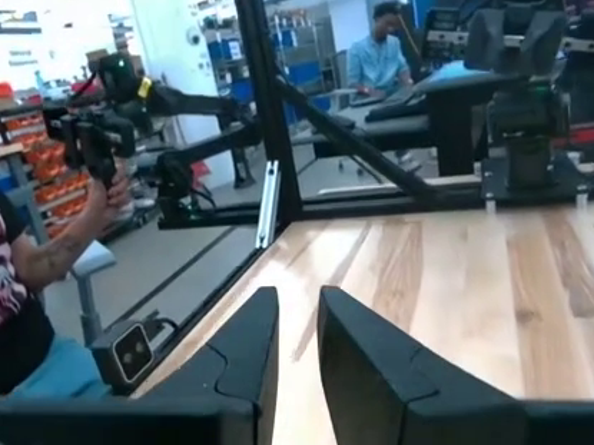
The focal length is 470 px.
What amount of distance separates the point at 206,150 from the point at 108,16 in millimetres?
4394

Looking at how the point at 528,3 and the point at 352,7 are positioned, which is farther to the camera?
the point at 352,7

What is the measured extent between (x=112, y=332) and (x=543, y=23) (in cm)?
51.0

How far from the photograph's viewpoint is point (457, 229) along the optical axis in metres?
0.634

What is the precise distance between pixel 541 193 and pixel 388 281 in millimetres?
277

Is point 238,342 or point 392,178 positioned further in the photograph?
point 392,178

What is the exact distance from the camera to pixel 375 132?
3.780 feet

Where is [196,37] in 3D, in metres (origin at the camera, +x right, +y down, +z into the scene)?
(-0.930, -1.704, 4.245)

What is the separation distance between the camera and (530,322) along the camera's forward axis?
411 mm

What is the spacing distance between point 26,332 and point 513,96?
820 millimetres

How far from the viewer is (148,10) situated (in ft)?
13.483

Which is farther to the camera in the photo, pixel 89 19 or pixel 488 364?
pixel 89 19

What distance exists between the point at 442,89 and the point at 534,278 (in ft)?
2.252

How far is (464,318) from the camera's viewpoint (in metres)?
0.434

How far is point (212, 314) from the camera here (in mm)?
538

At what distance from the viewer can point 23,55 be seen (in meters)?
4.148

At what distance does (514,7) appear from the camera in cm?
49.0

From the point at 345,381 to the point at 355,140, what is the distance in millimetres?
693

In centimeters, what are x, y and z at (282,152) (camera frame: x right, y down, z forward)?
(-2.5, -11.7, 77.9)

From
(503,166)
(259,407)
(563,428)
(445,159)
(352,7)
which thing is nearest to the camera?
(563,428)

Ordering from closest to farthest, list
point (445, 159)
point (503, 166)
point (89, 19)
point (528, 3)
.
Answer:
point (528, 3) → point (503, 166) → point (445, 159) → point (89, 19)

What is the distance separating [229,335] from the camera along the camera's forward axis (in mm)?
77

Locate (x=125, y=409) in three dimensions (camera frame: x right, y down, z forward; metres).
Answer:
(-0.013, 0.014, 0.033)
